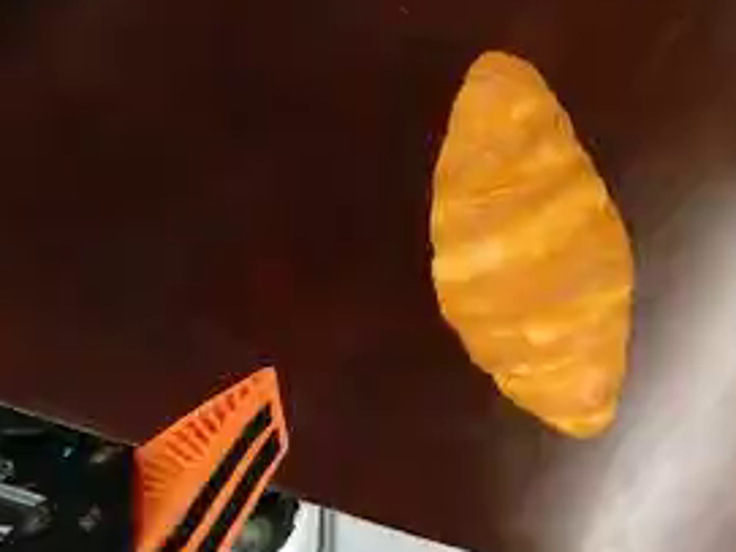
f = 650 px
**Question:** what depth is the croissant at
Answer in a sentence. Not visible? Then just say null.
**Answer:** In this image, the depth of the croissant is roughly 19.7 centimeters.

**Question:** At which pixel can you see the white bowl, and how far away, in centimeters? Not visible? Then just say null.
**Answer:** null

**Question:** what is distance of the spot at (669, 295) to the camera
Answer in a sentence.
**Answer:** The estimated depth of the spot at (669, 295) from the camera is 24.7 centimeters.

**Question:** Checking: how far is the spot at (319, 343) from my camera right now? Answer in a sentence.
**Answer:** Seen from the camera, the spot at (319, 343) lies at a depth of 24.7 centimeters.

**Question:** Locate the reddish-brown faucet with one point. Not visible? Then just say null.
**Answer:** null

